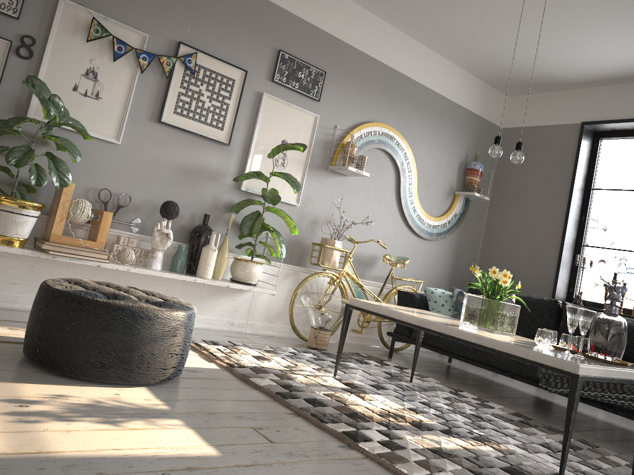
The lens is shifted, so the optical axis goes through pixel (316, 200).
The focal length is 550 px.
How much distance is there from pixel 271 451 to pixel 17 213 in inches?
81.8

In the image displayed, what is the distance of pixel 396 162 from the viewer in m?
5.28

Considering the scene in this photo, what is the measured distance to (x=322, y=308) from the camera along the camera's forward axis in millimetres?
4164

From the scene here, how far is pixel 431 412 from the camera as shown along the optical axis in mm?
2958

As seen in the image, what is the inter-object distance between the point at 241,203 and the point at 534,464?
2626 mm

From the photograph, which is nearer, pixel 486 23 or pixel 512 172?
pixel 486 23

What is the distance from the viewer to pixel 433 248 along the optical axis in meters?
5.72

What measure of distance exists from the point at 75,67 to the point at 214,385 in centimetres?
222

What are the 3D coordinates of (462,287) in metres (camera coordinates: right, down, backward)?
(1.60, 0.97, -6.04)

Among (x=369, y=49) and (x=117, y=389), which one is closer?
(x=117, y=389)

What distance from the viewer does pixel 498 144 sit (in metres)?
3.12

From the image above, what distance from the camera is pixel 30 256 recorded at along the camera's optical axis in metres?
3.43

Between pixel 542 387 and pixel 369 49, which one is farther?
pixel 369 49

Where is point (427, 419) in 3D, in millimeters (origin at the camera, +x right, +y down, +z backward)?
(562, 1118, -2787)

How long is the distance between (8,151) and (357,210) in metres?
2.92

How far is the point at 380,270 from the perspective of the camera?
208 inches

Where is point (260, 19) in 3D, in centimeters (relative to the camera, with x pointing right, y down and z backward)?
(-44, -143, -435)

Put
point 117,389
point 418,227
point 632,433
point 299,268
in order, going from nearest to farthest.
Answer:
point 117,389 → point 632,433 → point 299,268 → point 418,227

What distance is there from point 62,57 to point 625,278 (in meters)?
37.4

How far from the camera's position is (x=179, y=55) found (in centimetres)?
393

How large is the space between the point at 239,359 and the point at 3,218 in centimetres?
155

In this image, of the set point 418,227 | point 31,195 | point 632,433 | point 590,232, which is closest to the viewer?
point 31,195

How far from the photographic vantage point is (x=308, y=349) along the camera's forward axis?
4236mm
